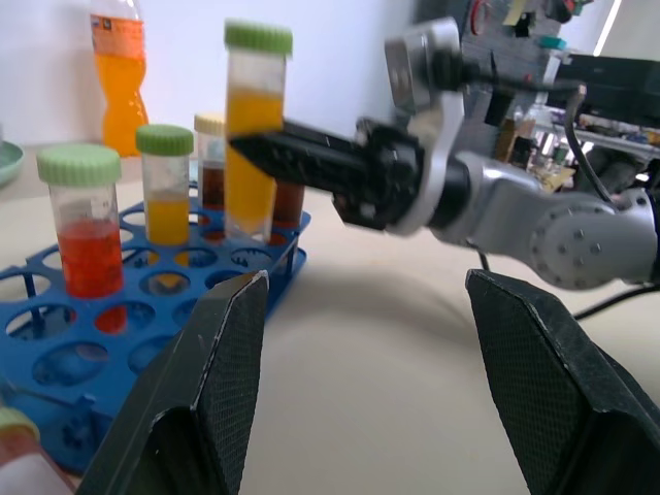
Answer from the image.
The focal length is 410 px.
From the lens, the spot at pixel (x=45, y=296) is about 8.2 inches away.
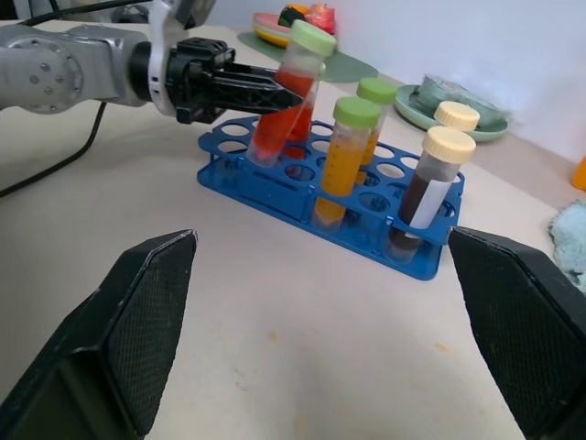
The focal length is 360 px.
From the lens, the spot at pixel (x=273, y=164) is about 12.8 inches away.
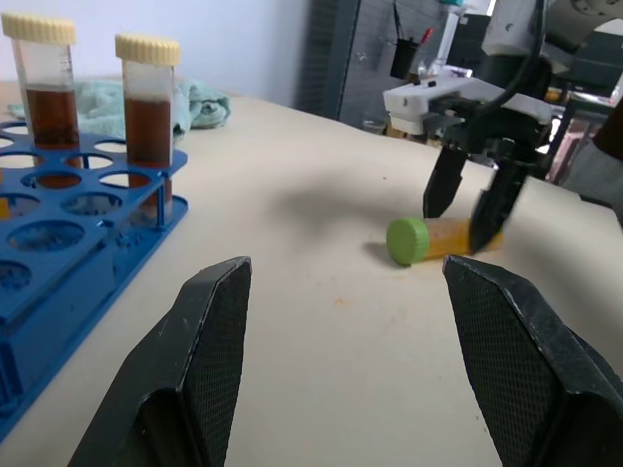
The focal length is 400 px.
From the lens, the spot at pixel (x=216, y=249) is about 10.3 inches away.
